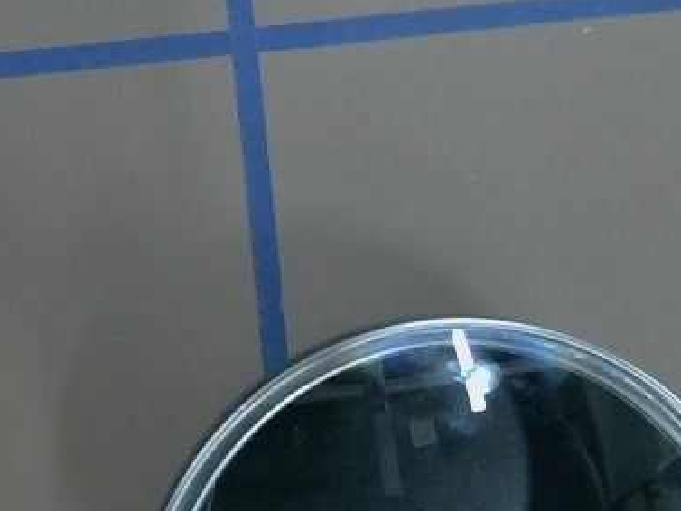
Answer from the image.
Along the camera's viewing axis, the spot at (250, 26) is 0.320 m out.
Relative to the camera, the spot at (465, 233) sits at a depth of 0.323 m.
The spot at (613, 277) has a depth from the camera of 0.326 m.
